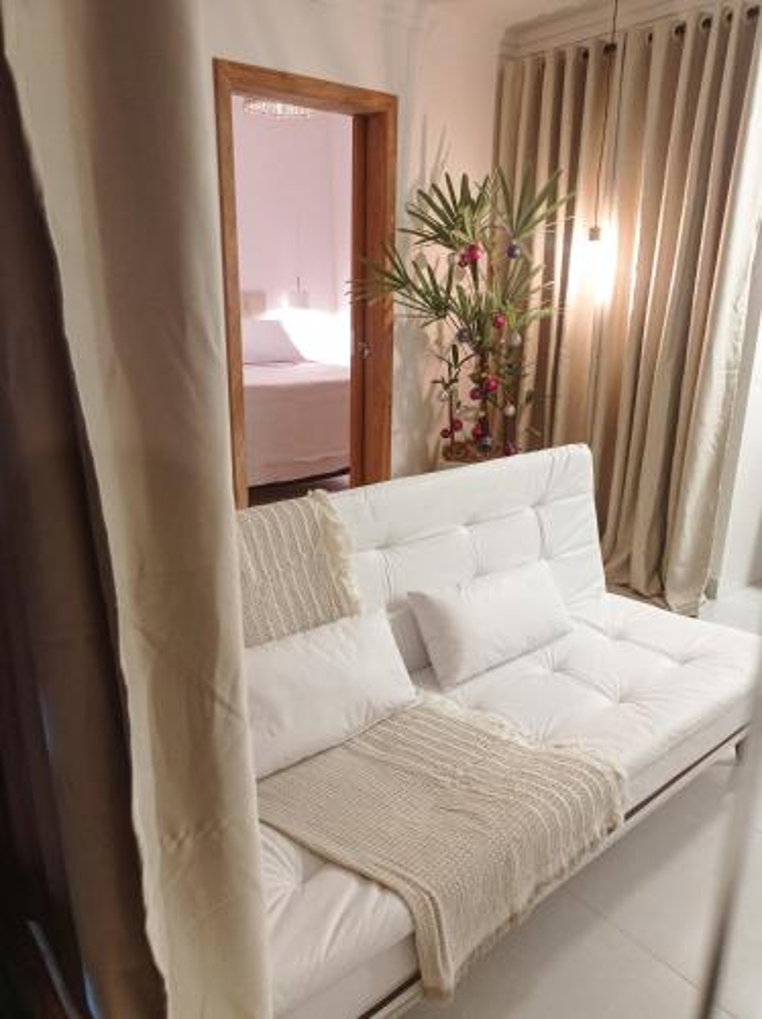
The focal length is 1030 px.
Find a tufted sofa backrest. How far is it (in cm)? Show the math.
Pixel: (473, 530)
Edge pixels: (355, 557), (593, 504)
Size in pixels = sqrt((593 - 355)^2 + (557 - 504)^2) = 244 px
Physical size ≈ 72.1 cm
Depth = focal length * physical size / size in pixels = 1030 * 72.1 / 244 = 304.4 cm
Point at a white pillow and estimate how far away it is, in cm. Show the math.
Pixel: (322, 687)
Edge pixels: (253, 730), (396, 645)
Size in pixels = sqrt((396 - 253)^2 + (730 - 645)^2) = 166 px
Physical size ≈ 40.8 cm
Depth = focal length * physical size / size in pixels = 1030 * 40.8 / 166 = 253.2 cm
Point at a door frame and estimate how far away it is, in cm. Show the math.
Pixel: (365, 251)
Edge pixels: (304, 76), (353, 484)
Size in pixels = sqrt((353 - 304)^2 + (484 - 76)^2) = 411 px
Physical size ≈ 172.7 cm
Depth = focal length * physical size / size in pixels = 1030 * 172.7 / 411 = 432.8 cm
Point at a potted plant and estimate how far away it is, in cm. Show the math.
Pixel: (473, 298)
Edge pixels: (465, 174), (477, 459)
Size in pixels = sqrt((477 - 465)^2 + (459 - 174)^2) = 285 px
Physical size ≈ 120.7 cm
Depth = focal length * physical size / size in pixels = 1030 * 120.7 / 285 = 436.2 cm
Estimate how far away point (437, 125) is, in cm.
435.4
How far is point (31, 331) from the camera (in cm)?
155.1
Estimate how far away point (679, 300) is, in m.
3.950
